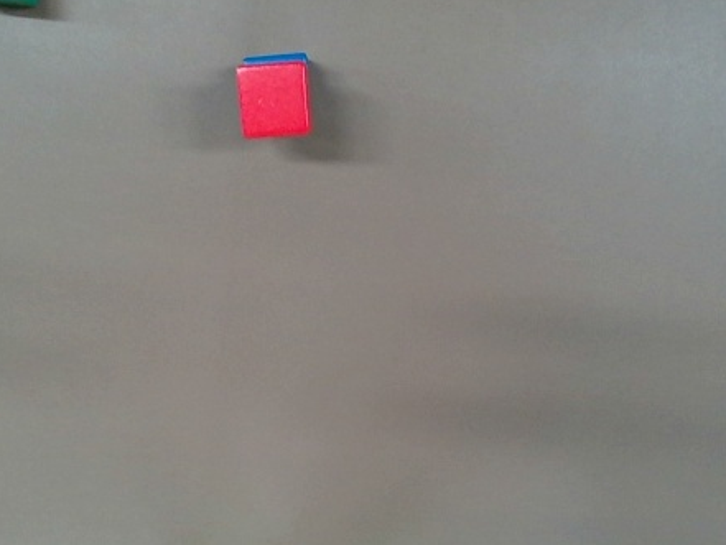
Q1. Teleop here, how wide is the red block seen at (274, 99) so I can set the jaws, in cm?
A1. about 5.0 cm

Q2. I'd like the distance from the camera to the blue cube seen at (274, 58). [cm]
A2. about 48.4 cm

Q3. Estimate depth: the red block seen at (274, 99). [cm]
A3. about 45.9 cm

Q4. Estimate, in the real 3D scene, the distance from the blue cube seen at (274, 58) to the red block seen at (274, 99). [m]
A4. about 0.048 m

